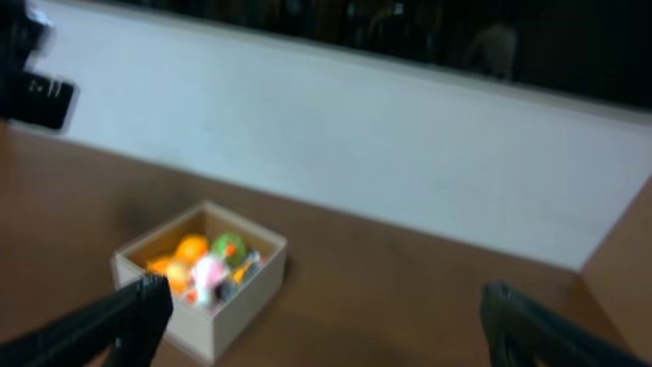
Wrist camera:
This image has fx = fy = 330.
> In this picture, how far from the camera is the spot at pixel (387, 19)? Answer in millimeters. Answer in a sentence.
The spot at pixel (387, 19) lies at roughly 683mm from the camera.
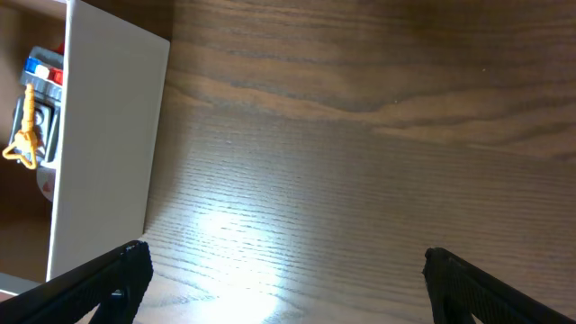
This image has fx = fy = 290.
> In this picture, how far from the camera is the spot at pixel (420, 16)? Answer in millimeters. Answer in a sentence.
The spot at pixel (420, 16) lies at roughly 229mm from the camera.
